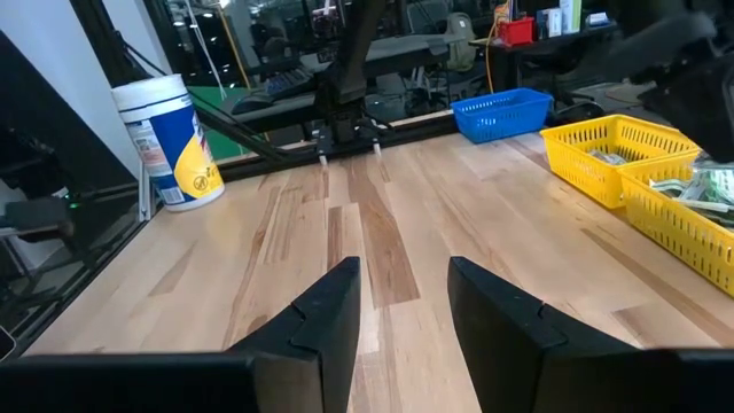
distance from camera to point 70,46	185.2 centimeters
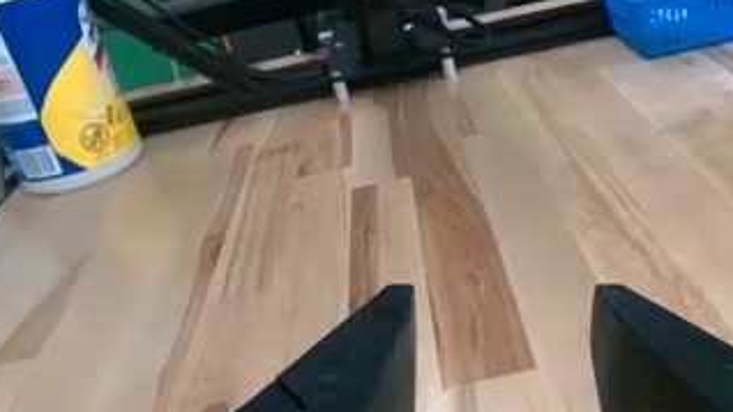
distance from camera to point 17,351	46.1 centimeters
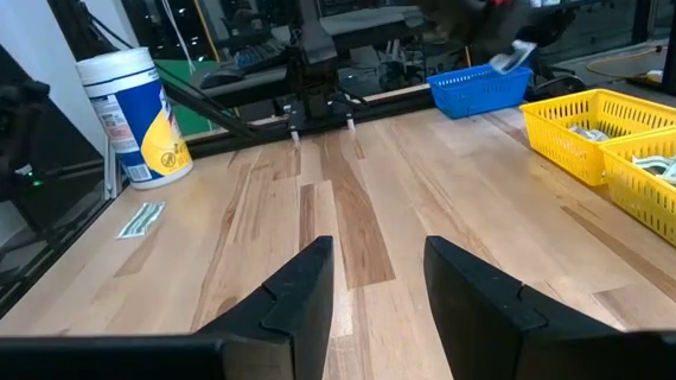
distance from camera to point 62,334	36.5 centimeters
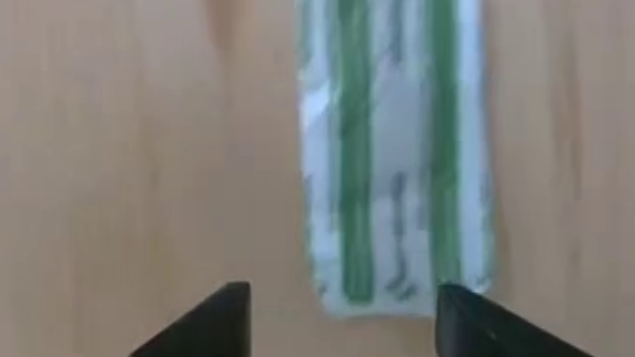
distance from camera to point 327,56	13.3 centimeters
